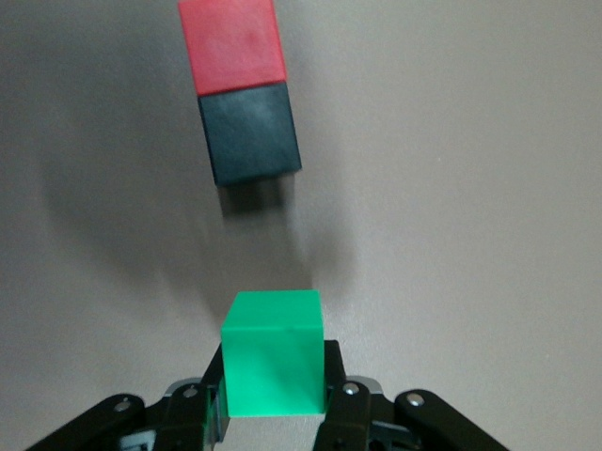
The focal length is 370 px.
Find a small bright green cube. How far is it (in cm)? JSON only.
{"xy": [273, 329], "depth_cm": 12.2}
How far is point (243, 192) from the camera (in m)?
0.177
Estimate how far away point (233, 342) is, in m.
0.123
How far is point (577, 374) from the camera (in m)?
0.208
